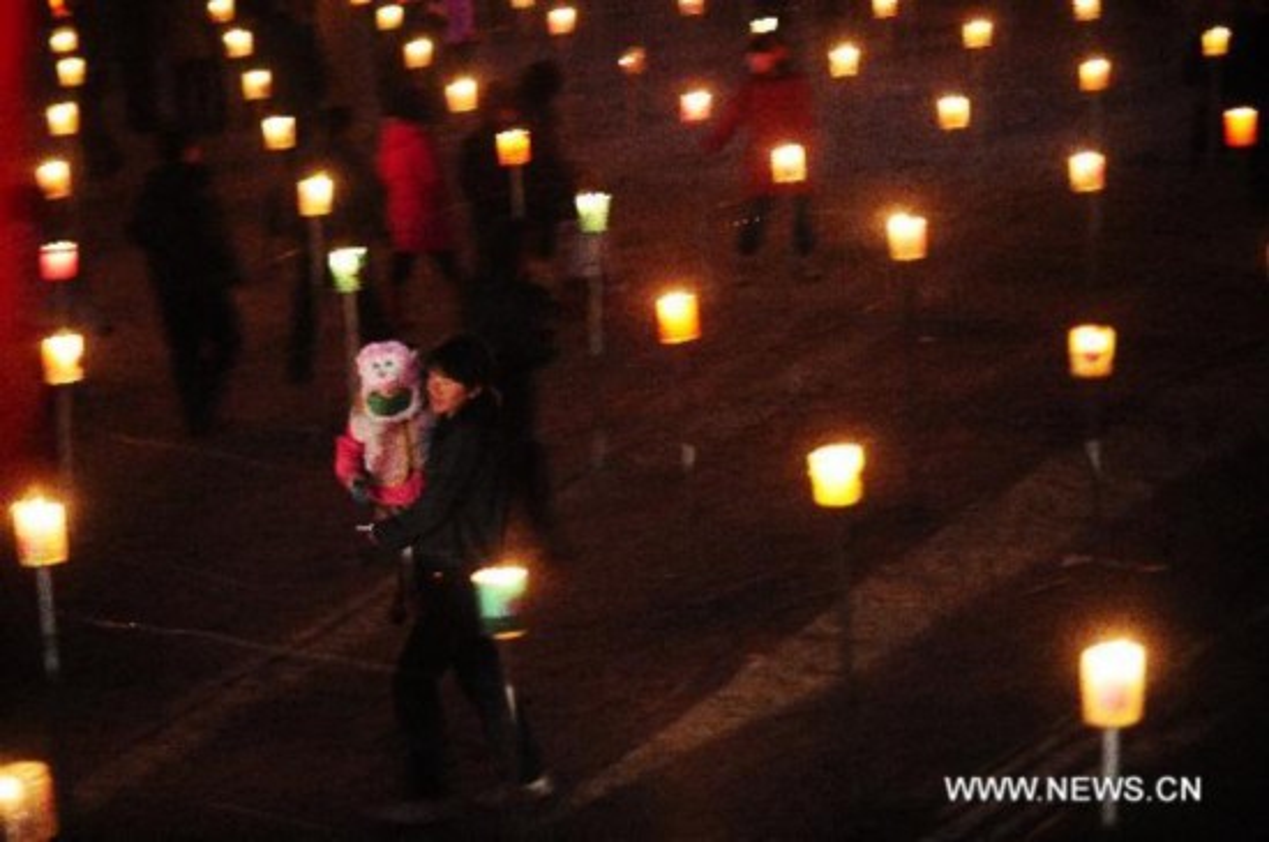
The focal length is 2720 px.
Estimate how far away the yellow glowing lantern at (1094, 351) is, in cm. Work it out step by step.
Endpoints: (1091, 323), (1091, 380)
Real span ≈ 22.3 cm
Apparent span = 380 − 323 = 57 px
Depth = focal length × real span / apparent span = 2720 × 22.3 / 57 = 1064.1 cm
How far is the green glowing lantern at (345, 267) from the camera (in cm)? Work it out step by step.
Endpoints: (347, 246), (347, 293)
Real span ≈ 20.3 cm
Apparent span = 293 − 246 = 47 px
Depth = focal length × real span / apparent span = 2720 × 20.3 / 47 = 1174.8 cm
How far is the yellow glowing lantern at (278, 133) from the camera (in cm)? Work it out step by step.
Endpoints: (278, 114), (278, 151)
Real span ≈ 21.2 cm
Apparent span = 151 − 114 = 37 px
Depth = focal length × real span / apparent span = 2720 × 21.2 / 37 = 1558.5 cm
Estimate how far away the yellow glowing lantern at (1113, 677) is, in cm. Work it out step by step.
Endpoints: (1113, 638), (1113, 728)
Real span ≈ 23.3 cm
Apparent span = 728 − 638 = 90 px
Depth = focal length × real span / apparent span = 2720 × 23.3 / 90 = 704.2 cm
